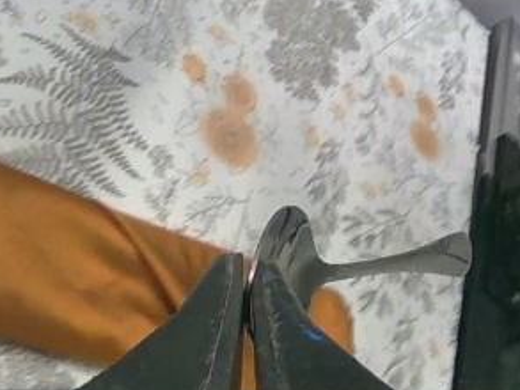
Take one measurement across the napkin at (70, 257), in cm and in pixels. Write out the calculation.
True size ≈ 8.0 cm
Opposite edges: (35, 348), (92, 201)
Size in pixels = sqrt((92 - 35)^2 + (348 - 201)^2) = 158 px
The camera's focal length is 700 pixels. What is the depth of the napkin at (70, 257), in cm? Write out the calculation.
Distance = focal length * true size / size in pixels = 700 * 8.0 / 158 = 35.4 cm
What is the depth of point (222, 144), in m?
0.472
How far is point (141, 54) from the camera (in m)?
0.460
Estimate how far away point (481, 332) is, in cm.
56.1
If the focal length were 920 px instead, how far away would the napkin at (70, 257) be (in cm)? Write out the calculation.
Distance = focal length * true size / size in pixels = 920 * 8.0 / 158 = 46.6 cm
